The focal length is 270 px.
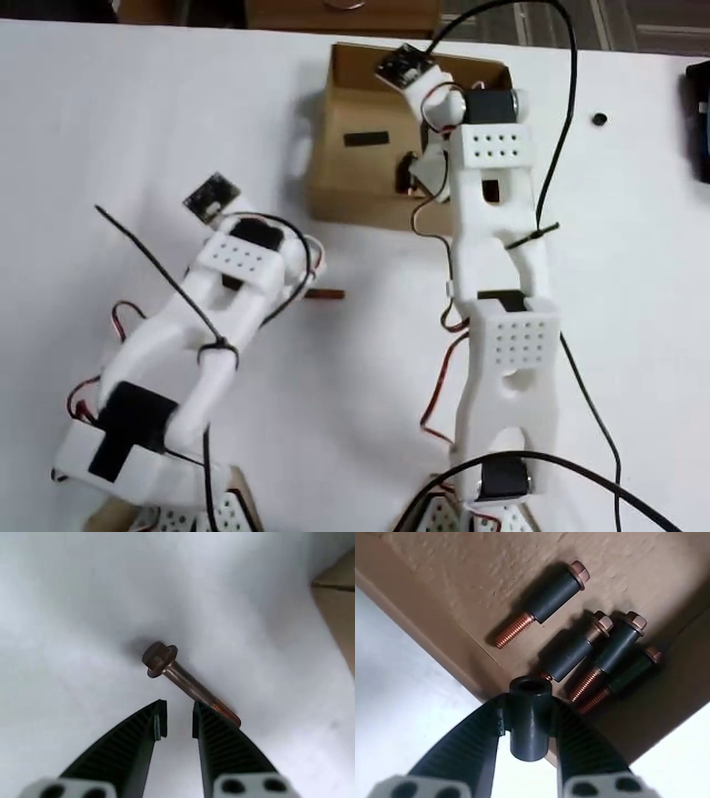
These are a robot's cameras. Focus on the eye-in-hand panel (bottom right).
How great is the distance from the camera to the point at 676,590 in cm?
18.8

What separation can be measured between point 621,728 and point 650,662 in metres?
0.049

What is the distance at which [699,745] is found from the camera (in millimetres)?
229

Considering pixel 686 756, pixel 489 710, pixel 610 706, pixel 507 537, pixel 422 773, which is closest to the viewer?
pixel 422 773

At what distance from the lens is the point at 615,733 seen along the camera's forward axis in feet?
0.558

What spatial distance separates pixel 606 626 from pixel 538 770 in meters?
0.127

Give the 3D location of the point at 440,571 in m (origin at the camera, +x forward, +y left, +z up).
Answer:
(0.169, 0.057, 0.058)

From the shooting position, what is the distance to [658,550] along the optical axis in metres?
0.180

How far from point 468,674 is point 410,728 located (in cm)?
8.5

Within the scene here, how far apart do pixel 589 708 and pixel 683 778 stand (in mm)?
127

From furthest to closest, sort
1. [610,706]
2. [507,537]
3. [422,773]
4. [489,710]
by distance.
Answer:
[610,706] > [507,537] > [489,710] > [422,773]

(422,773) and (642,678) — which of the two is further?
(642,678)

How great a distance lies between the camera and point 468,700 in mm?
195

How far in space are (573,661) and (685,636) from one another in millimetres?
85

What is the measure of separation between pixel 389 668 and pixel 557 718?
0.128 m

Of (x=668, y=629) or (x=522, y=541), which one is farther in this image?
(x=668, y=629)

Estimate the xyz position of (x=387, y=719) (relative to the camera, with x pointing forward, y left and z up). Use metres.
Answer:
(0.192, 0.103, -0.038)

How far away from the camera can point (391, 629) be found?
17.7cm

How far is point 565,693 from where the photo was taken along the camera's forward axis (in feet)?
0.645

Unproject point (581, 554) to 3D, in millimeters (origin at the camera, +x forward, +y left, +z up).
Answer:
(175, -32, 73)

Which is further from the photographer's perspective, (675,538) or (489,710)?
(675,538)

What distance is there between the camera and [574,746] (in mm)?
96

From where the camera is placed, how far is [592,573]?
179 mm
